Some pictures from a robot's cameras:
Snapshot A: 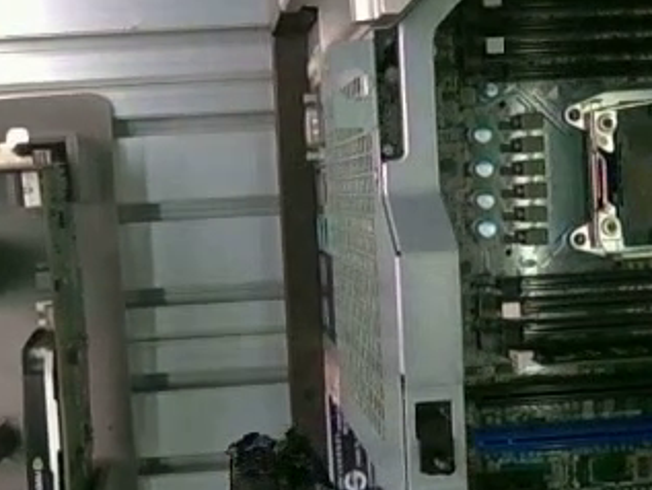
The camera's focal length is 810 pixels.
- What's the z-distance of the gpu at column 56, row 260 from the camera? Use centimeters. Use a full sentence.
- The estimated depth of the gpu at column 56, row 260 from the camera is 29.0 centimeters.
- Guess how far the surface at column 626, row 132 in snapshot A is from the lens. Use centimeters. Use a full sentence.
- The depth of the surface at column 626, row 132 in snapshot A is 37.8 centimeters.
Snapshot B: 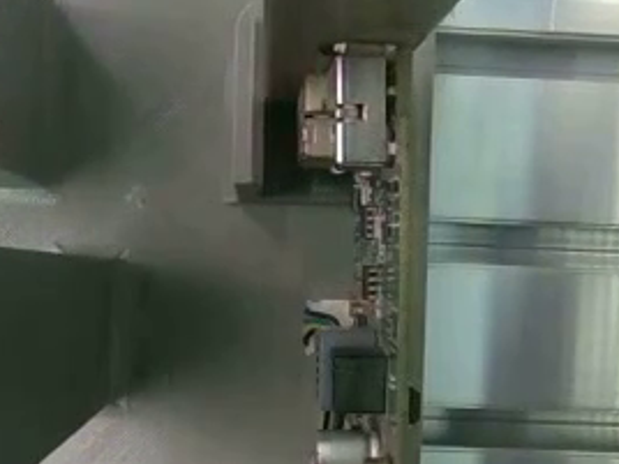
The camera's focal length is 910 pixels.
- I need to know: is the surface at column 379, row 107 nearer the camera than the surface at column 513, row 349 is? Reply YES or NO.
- YES
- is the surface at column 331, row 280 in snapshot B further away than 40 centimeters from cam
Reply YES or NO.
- NO
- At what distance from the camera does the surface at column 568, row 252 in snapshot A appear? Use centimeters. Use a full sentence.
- From the lens, the surface at column 568, row 252 in snapshot A is about 37.8 centimeters away.
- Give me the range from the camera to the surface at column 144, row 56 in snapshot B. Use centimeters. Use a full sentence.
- The scene depth at the surface at column 144, row 56 in snapshot B is 18.7 centimeters.
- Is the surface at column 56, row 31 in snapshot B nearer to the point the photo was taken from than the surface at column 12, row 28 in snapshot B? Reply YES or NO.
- NO
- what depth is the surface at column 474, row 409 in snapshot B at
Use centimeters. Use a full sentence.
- The camera sees the surface at column 474, row 409 in snapshot B at a depth of 19.3 centimeters.
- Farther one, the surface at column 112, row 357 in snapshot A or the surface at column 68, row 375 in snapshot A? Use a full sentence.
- Comparing the surface at column 68, row 375 in snapshot A and the surface at column 112, row 357 in snapshot A, the more distant object is the surface at column 112, row 357 in snapshot A.
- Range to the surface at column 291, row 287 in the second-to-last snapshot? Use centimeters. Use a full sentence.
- Measured from the camera, the surface at column 291, row 287 in the second-to-last snapshot is 36.5 centimeters away.
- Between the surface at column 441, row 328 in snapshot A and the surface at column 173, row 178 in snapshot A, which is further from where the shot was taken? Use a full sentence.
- Depth comparison of the surface at column 173, row 178 in snapshot A and the surface at column 441, row 328 in snapshot A: the farther is the surface at column 173, row 178 in snapshot A.
